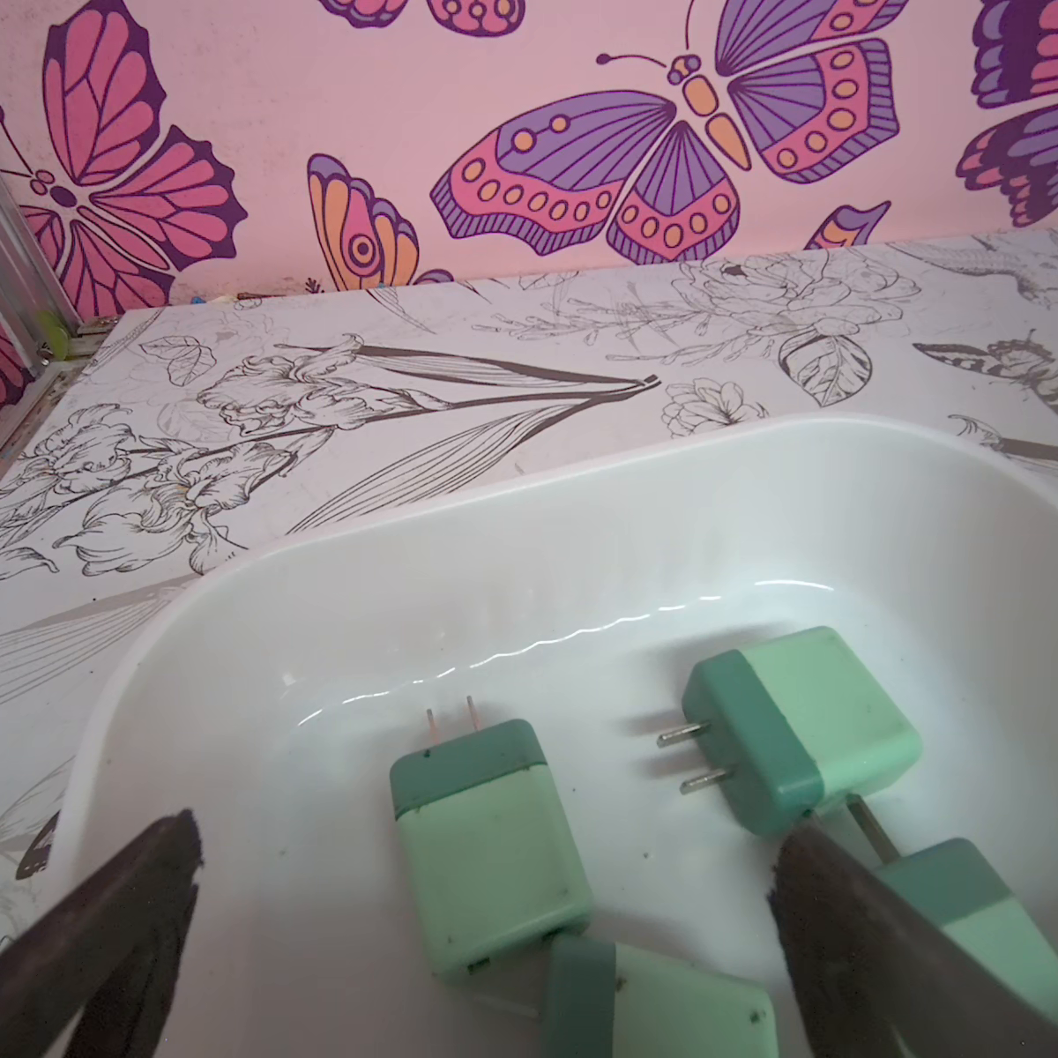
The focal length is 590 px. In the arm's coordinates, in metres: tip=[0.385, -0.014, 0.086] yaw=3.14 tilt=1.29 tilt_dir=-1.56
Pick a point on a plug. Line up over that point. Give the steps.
Plug: at (800, 729)
Spot straight below the gripper: (504, 950)
Gap right in the image ≈ 0.079 m
Gap up in the image ≈ 0.043 m
Image right, in the arm's axes = (cos(yaw), sin(yaw)) = (cos(3.14), sin(3.14)) = (-1.000, 0.002)
Image up, in the arm's axes = (-sin(yaw), cos(yaw)) = (-0.002, -1.000)
Move = gap right × image right + gap up × image up = 0.079 × (-1.000, 0.002) + 0.043 × (-0.002, -1.000) = (-0.079, -0.043) m
Goal = tip + move = (0.385, -0.014) + (-0.079, -0.043) = (0.306, -0.057) m
Length of the move = √((-0.079)² + (-0.043)²) = 0.090 m
Lined up already (within 0.02 m)? 0.090 ≥ 0.02, so no
